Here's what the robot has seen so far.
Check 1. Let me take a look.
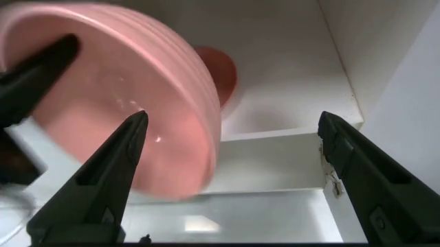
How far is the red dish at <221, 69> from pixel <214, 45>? About 0.075 m.
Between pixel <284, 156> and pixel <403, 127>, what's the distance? About 0.343 m.
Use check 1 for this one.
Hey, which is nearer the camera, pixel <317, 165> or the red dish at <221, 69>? The red dish at <221, 69>.
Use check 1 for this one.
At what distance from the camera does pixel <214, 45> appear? About 0.386 m.
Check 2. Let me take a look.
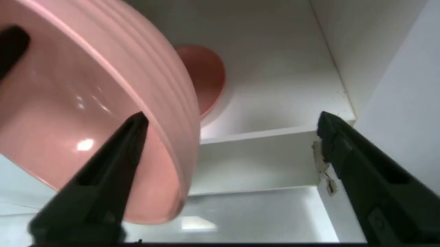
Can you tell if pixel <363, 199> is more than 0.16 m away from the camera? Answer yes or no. No.
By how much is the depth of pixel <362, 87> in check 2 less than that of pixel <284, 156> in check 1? 0.298 m.
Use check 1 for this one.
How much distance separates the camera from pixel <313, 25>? About 0.351 m.
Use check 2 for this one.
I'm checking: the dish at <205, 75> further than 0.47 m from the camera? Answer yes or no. No.
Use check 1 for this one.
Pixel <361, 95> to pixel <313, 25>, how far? About 0.151 m.
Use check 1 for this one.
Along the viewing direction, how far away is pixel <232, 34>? About 0.389 m.
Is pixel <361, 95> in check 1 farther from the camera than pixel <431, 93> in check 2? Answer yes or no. Yes.
